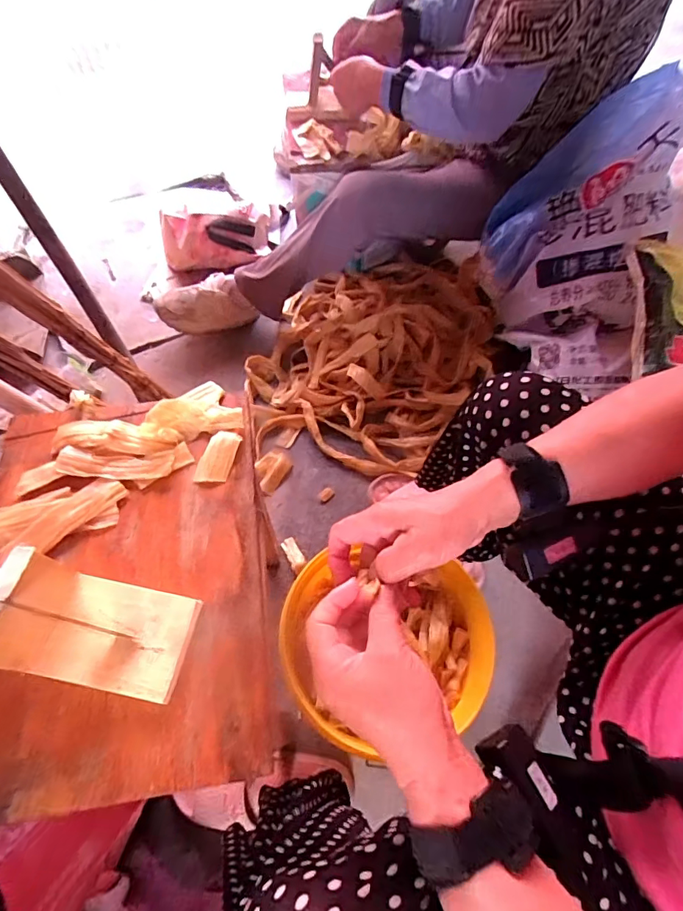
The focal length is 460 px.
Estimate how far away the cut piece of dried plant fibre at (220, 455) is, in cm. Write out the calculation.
Endpoints: (227, 431), (207, 485)
Physical size ≈ 5.6 cm
Size in pixels = √((227 - 207)² + (485 - 431)²) = 58 px
Depth = focal length × physical size / size in pixels = 460 × 5.6 / 58 = 44.4 cm
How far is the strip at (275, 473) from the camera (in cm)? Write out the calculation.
Endpoints: (270, 451), (270, 495)
Physical size ≈ 8.6 cm
Size in pixels = 495 - 451 = 44 px
Depth = focal length × physical size / size in pixels = 460 × 8.6 / 44 = 89.9 cm
